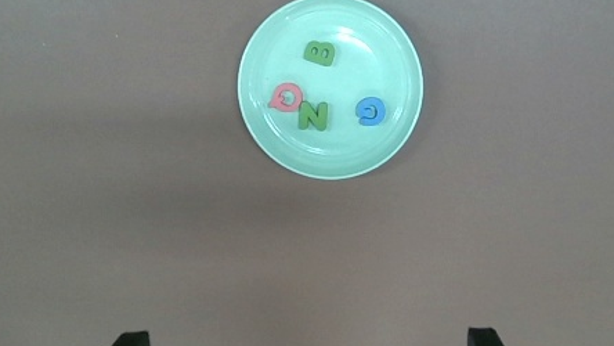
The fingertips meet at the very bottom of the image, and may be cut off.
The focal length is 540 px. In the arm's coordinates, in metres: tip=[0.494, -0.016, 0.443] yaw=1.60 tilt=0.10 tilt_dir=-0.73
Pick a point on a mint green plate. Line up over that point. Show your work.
Mint green plate: pixel (331, 86)
Going straight down, the gripper lands at: (357, 122)
Error right in the picture ≈ -0.029 m
Error up in the picture ≈ 0.041 m
Picture right, in the arm's axes = (cos(yaw), sin(yaw)) = (cos(1.60), sin(1.60)) = (-0.029, 1.000)
Picture up, in the arm's axes = (-sin(yaw), cos(yaw)) = (-1.000, -0.029)
Move = error right × picture right + error up × picture up = -0.029 × (-0.029, 1.000) + 0.041 × (-1.000, -0.029) = (-0.040, -0.030) m
Goal = tip + move = (0.494, -0.016) + (-0.040, -0.030) = (0.454, -0.046) m
Distance to move = √((-0.040)² + (-0.030)²) = 0.050 m
Lined up already (within 0.02 m)? 0.050 ≥ 0.02, so no
